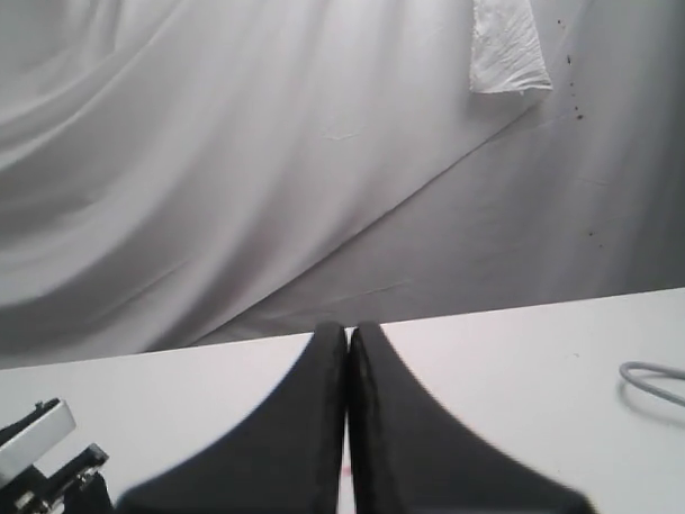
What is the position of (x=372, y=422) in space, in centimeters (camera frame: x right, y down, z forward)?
(0.4, 2.3, 7.8)

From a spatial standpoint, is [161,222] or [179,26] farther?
[161,222]

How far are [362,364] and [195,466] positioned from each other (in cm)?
3.8

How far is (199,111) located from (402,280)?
1.933 feet

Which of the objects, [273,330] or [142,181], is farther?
[273,330]

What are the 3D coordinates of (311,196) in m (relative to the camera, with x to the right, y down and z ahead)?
(-0.071, -0.137, 1.238)

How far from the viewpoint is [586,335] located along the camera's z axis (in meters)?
0.598

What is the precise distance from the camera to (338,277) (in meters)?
1.305

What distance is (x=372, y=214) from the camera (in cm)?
123.0

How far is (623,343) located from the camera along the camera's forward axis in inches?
22.25

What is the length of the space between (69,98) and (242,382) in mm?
888

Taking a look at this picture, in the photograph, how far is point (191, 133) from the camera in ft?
4.007

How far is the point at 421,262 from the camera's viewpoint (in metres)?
1.256

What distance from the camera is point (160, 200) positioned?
1.282 m

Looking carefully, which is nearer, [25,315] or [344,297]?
[344,297]

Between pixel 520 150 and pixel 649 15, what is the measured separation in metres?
0.327

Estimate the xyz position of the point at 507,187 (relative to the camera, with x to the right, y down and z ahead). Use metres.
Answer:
(0.347, -0.147, 1.164)

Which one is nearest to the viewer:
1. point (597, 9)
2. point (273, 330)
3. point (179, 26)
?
point (597, 9)

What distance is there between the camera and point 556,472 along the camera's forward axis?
43.0 centimetres

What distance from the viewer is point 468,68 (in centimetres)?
109.2

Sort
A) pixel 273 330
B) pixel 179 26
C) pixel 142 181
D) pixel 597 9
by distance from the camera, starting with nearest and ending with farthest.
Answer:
1. pixel 597 9
2. pixel 179 26
3. pixel 142 181
4. pixel 273 330

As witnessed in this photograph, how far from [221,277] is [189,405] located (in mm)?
660

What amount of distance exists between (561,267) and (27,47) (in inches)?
50.00
